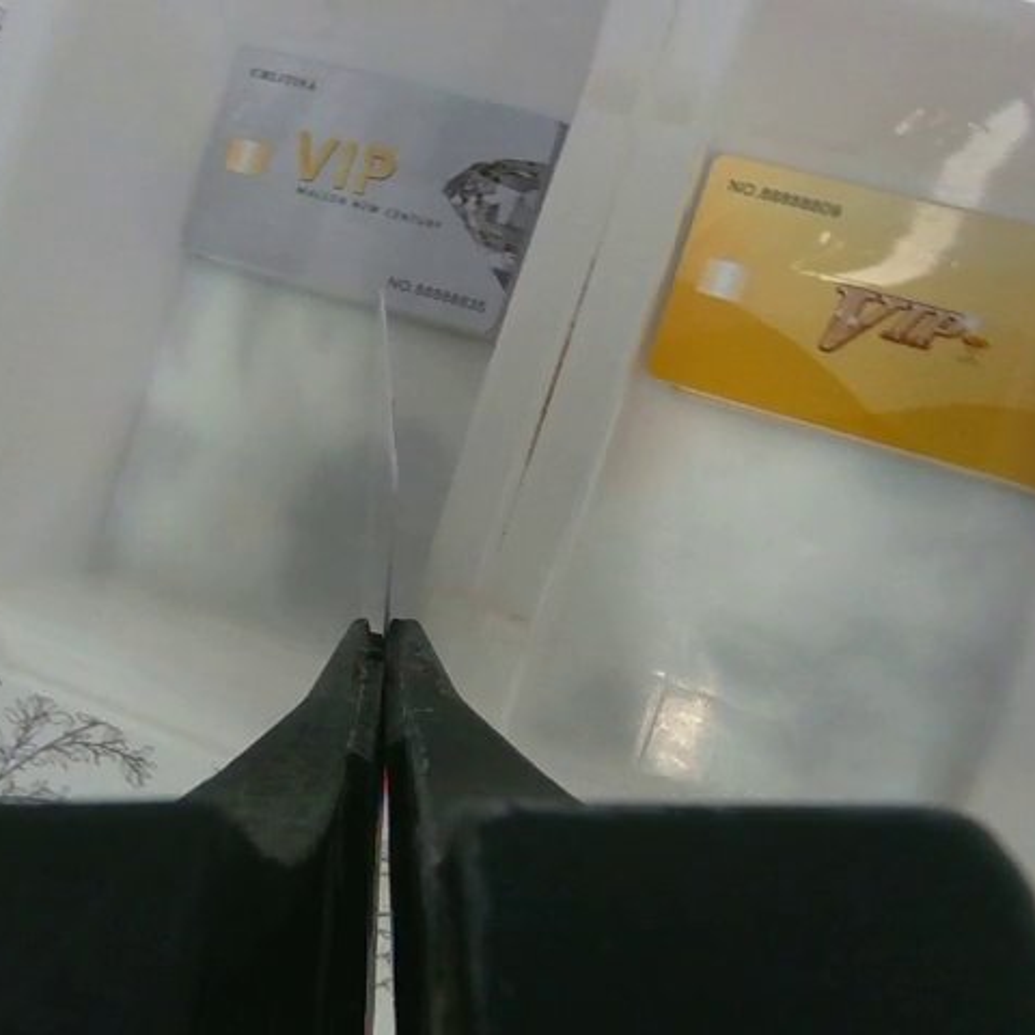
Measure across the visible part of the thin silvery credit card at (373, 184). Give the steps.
True span ≈ 5.5 cm
Edges: (343, 296), (402, 80)
Apparent span = √((402 - 343)² + (296 - 80)²) = 224 px
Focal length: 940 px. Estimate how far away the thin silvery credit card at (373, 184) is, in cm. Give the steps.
Depth = focal length · true span / apparent span = 940 · 5.5 / 224 = 23.1 cm
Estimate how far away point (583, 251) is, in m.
0.155
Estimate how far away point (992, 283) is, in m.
0.200
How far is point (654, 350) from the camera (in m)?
0.215
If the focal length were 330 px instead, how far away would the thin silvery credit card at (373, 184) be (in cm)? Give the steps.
Depth = focal length · true span / apparent span = 330 · 5.5 / 224 = 8.1 cm
